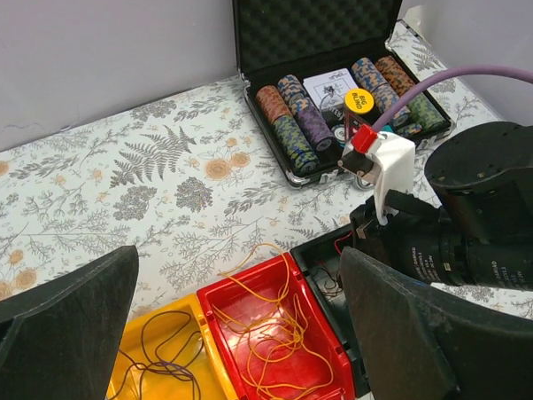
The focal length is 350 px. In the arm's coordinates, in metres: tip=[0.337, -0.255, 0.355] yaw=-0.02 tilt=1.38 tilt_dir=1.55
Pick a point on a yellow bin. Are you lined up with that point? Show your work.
Yellow bin: at (126, 388)
Going straight down, the gripper lands at: (230, 353)
Offset right in the image: about -0.113 m
Offset up in the image: about -0.042 m
Image right, in the arm's axes = (cos(yaw), sin(yaw)) = (cos(-0.02), sin(-0.02)) = (1.000, -0.020)
Image up, in the arm's axes = (-sin(yaw), cos(yaw)) = (0.020, 1.000)
Move = offset right * image right + offset up * image up = -0.113 * (1.000, -0.020) + (-0.042) * (0.020, 1.000) = (-0.114, -0.040) m
New position = tip + move = (0.337, -0.255) + (-0.114, -0.040) = (0.223, -0.295) m
Distance to move = sqrt((-0.114)^2 + (-0.040)^2) = 0.121 m
Lined up (within 0.02 m)? 0.121 >= 0.02, so no
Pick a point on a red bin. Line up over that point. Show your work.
Red bin: at (211, 303)
Going straight down, the gripper lands at: (230, 353)
Offset right in the image: about -0.025 m
Offset up in the image: about 0.048 m
Image right, in the arm's axes = (cos(yaw), sin(yaw)) = (cos(-0.02), sin(-0.02)) = (1.000, -0.020)
Image up, in the arm's axes = (-sin(yaw), cos(yaw)) = (0.020, 1.000)
Move = offset right * image right + offset up * image up = -0.025 * (1.000, -0.020) + 0.048 * (0.020, 1.000) = (-0.024, 0.049) m
New position = tip + move = (0.337, -0.255) + (-0.024, 0.049) = (0.313, -0.206) m
Distance to move = sqrt((-0.024)^2 + 0.049^2) = 0.055 m
Lined up before moving (within 0.02 m)? 0.055 >= 0.02, so no
